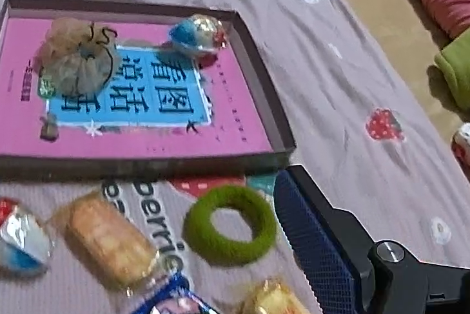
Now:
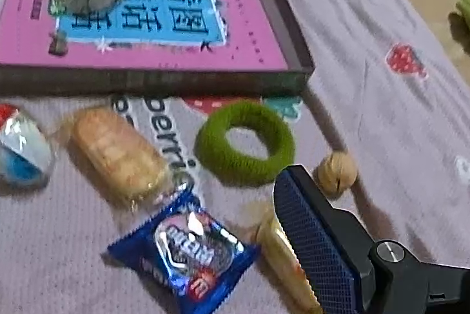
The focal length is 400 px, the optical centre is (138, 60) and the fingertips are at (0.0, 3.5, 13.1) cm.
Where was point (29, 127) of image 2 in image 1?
[29, 222]
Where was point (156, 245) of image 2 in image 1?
out of view
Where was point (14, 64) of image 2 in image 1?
[8, 154]
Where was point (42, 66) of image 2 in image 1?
[35, 156]
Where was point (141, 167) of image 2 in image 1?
[135, 256]
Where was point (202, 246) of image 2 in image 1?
out of view
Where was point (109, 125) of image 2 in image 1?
[103, 215]
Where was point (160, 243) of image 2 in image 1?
out of view
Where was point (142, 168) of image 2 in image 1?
[135, 257]
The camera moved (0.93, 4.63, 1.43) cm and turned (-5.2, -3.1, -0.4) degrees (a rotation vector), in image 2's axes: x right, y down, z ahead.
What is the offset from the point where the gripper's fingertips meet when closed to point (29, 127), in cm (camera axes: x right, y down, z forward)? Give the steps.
Same point in image 1: (29, 222)
Lens distortion: too large to triangulate
Depth ≈ 26.5 cm
Right of the camera ≈ -7.5 cm
Down from the camera ≈ 4.6 cm
Offset = (right, down, depth) − fingertips = (-7.5, 4.6, 26.5) − (0.0, 3.5, 13.1) = (-7.5, 1.1, 13.4) cm
Between the fingers? no
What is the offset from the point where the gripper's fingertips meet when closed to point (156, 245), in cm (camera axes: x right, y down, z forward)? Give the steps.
Same point in image 1: out of view, so can't triangulate
Depth ≈ 22.9 cm
Right of the camera ≈ 1.1 cm
Down from the camera ≈ 11.4 cm
Offset = (right, down, depth) − fingertips = (1.1, 11.4, 22.9) − (0.0, 3.5, 13.1) = (1.1, 7.9, 9.8) cm
Between the fingers? no
